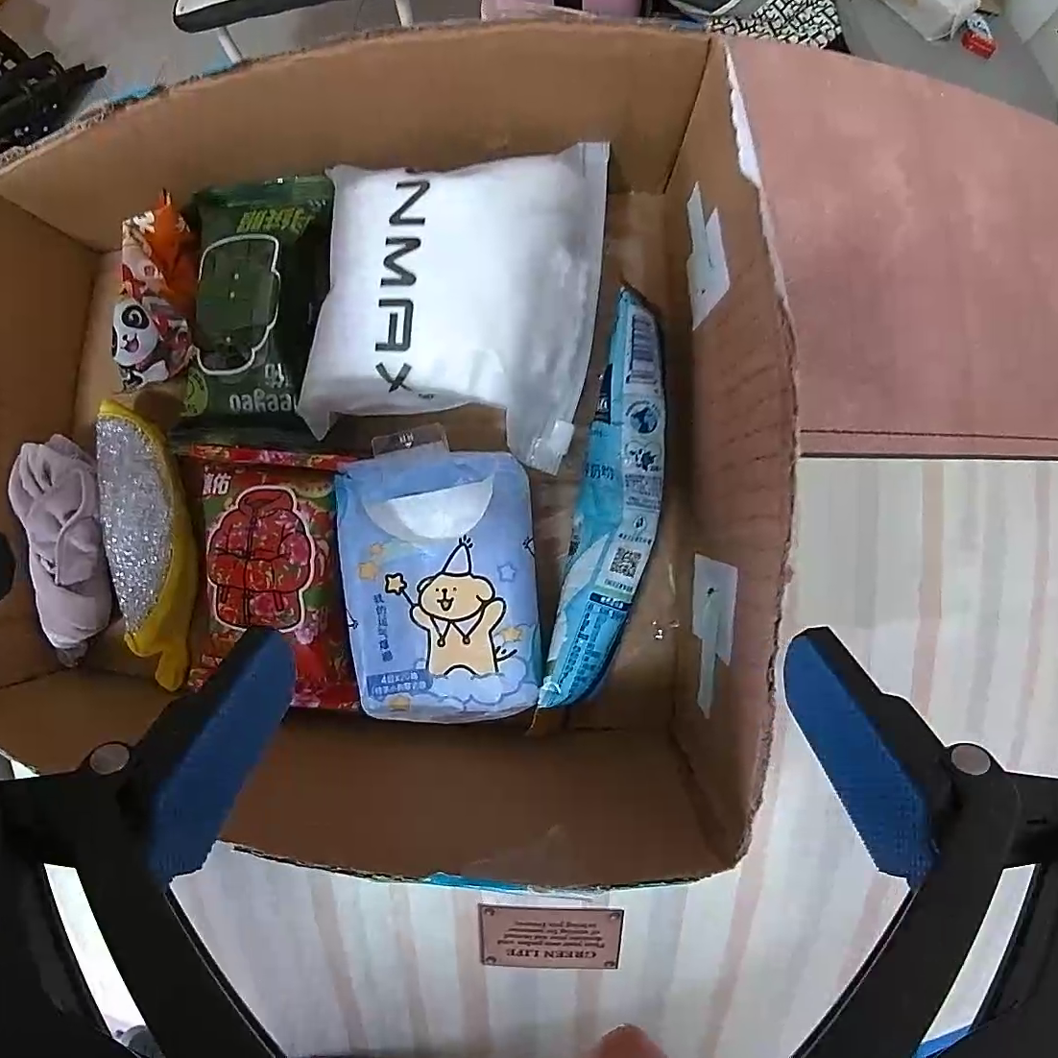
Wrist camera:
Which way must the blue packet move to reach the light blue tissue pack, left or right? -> left
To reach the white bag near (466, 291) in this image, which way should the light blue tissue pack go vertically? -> up
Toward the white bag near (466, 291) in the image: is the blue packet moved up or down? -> up
